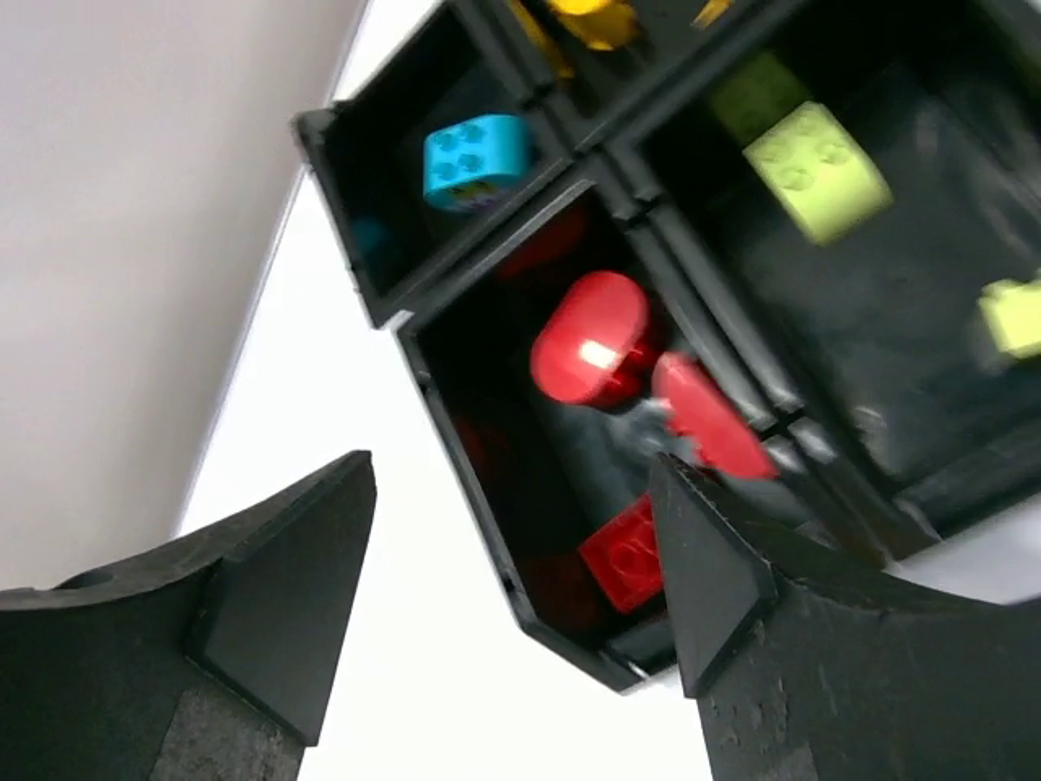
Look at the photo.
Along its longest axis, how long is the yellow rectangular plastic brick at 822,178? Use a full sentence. Measured end to end, the yellow rectangular plastic brick at 822,178 is approximately 5.2 cm.
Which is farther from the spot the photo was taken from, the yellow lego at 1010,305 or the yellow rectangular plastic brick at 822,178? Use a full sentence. Of the yellow lego at 1010,305 and the yellow rectangular plastic brick at 822,178, the one with the larger depth is the yellow rectangular plastic brick.
